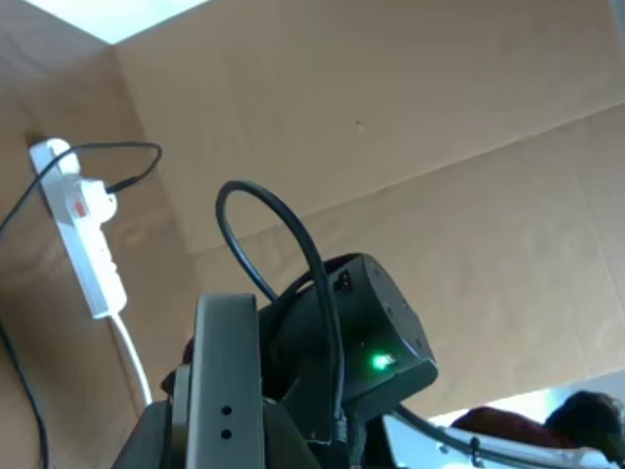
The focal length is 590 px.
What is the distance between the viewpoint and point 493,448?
37.9 centimetres

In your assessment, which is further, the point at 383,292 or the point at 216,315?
the point at 383,292

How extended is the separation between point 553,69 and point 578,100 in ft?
0.199

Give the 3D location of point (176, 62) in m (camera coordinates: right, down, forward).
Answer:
(-0.244, -0.307, 1.025)

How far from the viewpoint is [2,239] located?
0.516 meters

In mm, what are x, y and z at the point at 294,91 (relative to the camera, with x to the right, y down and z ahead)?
(-34, -244, 1006)

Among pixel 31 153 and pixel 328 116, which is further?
pixel 328 116

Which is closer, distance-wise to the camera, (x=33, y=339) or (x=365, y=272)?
(x=365, y=272)

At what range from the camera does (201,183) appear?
1052mm

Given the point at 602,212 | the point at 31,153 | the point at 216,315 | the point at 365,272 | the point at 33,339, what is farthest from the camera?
the point at 602,212

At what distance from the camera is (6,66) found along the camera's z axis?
632mm

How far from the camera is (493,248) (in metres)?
1.000

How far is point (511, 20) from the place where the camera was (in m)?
0.945

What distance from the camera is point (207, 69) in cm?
102.0

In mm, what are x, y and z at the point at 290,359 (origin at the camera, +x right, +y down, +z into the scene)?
(-11, 56, 266)

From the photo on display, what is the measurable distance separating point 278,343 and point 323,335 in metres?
0.023

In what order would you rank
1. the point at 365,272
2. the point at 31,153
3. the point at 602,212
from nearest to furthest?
1. the point at 365,272
2. the point at 31,153
3. the point at 602,212

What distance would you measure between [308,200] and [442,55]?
0.316 m

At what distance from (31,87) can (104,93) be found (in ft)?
0.840

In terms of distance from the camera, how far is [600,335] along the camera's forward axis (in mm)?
1002

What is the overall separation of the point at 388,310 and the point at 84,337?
44.5 cm

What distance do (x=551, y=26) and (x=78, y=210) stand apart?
2.470 ft

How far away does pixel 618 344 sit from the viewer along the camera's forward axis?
1.003m
